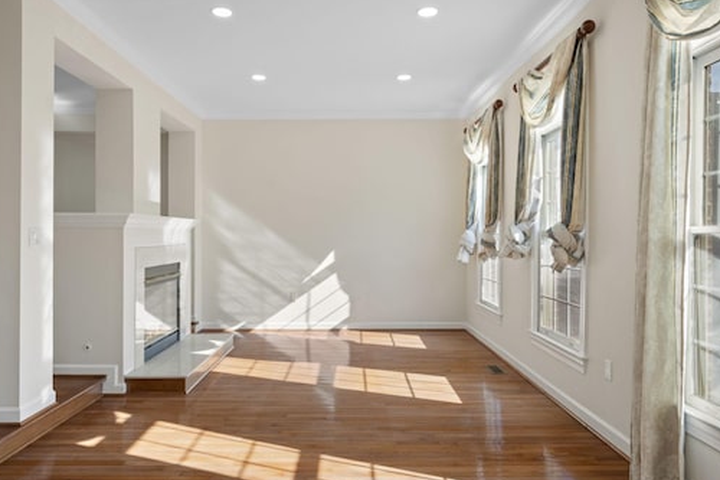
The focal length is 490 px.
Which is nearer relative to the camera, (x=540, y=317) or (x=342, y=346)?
(x=540, y=317)

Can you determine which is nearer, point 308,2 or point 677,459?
point 677,459

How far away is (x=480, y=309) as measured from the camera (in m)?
6.16

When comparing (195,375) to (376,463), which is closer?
(376,463)

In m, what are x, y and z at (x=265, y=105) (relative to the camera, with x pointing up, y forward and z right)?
(1.77, 6.37, -1.25)

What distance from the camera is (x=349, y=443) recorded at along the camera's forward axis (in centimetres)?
315

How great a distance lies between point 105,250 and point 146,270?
632 millimetres

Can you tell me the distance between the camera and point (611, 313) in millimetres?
3126

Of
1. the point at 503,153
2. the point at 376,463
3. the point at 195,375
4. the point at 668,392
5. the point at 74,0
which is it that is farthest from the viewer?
the point at 503,153

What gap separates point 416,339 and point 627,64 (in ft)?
13.4

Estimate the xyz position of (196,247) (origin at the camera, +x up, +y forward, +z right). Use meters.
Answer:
(-0.09, 6.56, -2.22)

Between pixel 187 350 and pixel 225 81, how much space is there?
116 inches

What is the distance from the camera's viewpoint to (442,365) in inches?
197

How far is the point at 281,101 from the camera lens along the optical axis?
6.20 metres

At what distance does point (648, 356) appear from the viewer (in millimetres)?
2465

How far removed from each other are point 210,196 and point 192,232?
57cm

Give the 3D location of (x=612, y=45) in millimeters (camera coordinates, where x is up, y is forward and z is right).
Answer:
(1216, 3074, 1574)

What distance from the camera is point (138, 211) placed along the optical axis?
15.1 feet

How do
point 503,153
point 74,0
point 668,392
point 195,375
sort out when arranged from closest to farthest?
point 668,392 → point 74,0 → point 195,375 → point 503,153

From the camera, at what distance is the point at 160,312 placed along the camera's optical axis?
4998mm

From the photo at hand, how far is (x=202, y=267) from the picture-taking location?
668 centimetres

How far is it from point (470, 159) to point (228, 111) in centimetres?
330

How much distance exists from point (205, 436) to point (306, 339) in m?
2.96
